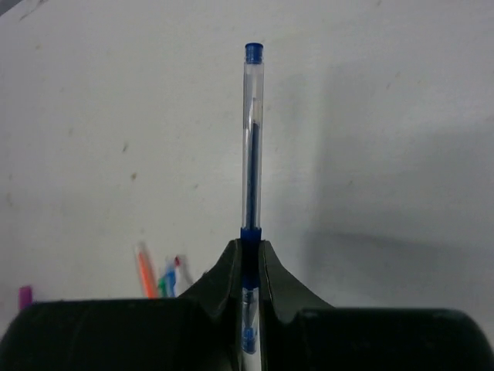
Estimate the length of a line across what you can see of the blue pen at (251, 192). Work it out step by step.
Real span ~ 14.9 cm
Edges: (249, 352), (254, 43)
Apparent span = sqrt((254 - 249)**2 + (352 - 43)**2) = 309 px
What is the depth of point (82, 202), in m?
0.31
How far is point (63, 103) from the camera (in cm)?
31.7
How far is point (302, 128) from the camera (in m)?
0.18
